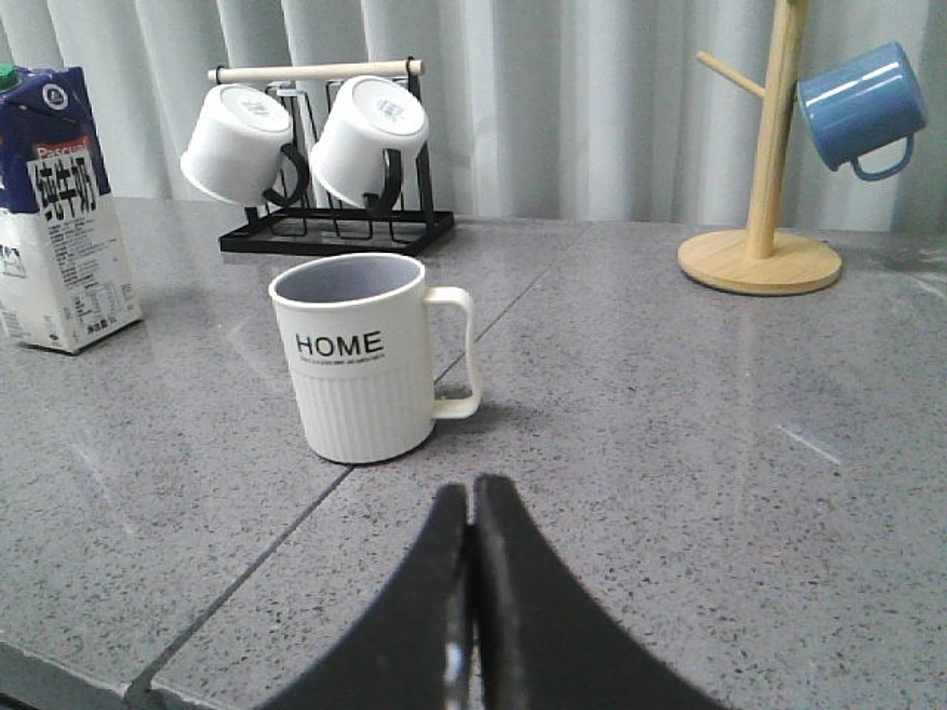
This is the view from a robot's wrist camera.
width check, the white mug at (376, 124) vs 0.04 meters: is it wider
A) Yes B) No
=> A) Yes
